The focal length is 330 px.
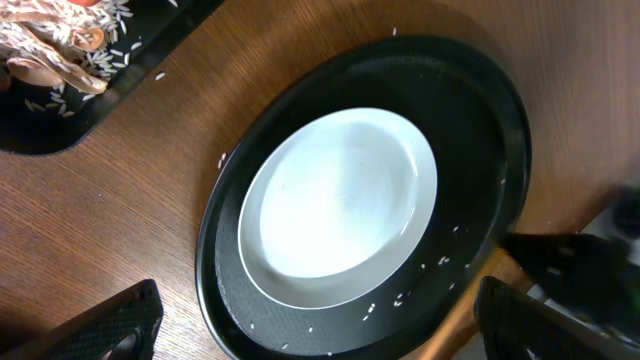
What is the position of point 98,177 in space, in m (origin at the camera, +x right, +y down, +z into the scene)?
(-0.142, -0.002, 0.205)

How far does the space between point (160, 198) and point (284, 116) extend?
104 millimetres

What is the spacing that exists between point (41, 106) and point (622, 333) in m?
0.421

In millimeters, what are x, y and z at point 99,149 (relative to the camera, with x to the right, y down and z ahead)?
(-138, -19, 199)

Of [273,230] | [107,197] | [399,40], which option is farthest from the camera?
[273,230]

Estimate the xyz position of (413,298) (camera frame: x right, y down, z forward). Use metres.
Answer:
(0.110, 0.141, 0.387)

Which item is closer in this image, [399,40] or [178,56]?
[178,56]

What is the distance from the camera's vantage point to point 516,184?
0.372m

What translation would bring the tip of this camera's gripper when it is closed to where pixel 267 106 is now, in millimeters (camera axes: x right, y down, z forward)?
(-38, -87, 137)

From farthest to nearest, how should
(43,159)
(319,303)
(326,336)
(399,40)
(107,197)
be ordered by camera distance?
1. (326,336)
2. (319,303)
3. (399,40)
4. (107,197)
5. (43,159)

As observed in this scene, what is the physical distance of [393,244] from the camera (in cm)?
32.4

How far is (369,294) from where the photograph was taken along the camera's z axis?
349mm

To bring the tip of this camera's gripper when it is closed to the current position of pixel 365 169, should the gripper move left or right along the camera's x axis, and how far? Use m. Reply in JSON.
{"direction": "right", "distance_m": 0.039}

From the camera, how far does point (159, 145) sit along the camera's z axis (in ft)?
0.699

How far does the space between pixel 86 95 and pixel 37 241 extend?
10.2 cm

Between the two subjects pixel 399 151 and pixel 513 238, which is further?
pixel 513 238

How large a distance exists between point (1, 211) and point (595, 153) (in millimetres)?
624

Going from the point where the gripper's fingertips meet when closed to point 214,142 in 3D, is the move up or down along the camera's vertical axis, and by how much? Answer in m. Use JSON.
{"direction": "up", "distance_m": 0.060}

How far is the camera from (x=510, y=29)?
11.77 inches

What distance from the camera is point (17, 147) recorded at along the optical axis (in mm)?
148

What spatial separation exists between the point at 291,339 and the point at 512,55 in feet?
1.161

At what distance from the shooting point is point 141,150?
210 mm

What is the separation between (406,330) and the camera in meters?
0.402

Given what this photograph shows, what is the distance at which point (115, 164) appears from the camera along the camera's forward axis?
20.6cm

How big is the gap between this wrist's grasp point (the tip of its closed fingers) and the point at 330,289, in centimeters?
23.4

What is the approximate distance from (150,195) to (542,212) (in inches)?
18.79

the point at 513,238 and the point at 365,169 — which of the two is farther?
the point at 513,238
